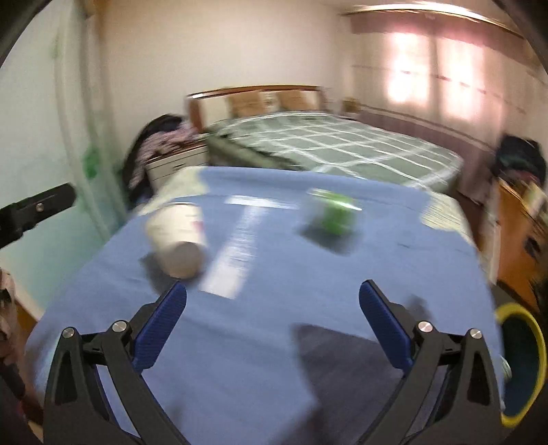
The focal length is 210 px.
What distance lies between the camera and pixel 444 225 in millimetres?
266

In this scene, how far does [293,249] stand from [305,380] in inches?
6.36

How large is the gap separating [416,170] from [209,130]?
196.0 cm

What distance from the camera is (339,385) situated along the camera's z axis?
12.6 centimetres

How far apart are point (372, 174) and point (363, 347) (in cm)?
89.1

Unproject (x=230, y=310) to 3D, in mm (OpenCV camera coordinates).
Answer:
(-41, 88, 196)

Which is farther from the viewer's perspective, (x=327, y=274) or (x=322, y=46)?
(x=322, y=46)

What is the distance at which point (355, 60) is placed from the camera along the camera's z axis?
2447mm

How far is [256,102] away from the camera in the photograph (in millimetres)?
2106

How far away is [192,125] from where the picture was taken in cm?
198.2

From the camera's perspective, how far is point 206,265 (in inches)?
9.77

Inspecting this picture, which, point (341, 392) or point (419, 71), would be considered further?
point (419, 71)

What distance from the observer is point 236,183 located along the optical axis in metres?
0.413

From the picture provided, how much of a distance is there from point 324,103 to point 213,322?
3.312 meters

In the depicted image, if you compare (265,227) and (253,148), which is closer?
(265,227)

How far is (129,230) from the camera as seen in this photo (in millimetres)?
319

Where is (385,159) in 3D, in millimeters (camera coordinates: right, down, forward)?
(678, -380, 1082)

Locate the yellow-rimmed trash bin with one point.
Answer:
[524,363]
